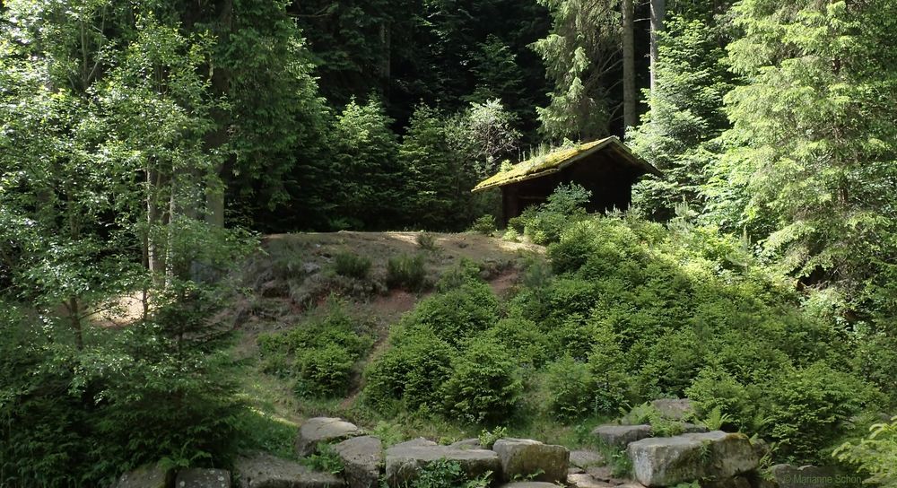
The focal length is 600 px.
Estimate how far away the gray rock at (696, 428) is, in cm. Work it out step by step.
Endpoints: (683, 428), (709, 431)
Physical span ≈ 33.8 cm
Apparent span = √((709 − 683)² + (431 − 428)²) = 26 px
Depth = focal length × physical span ÷ apparent span = 600 × 33.8 ÷ 26 = 780.0 cm
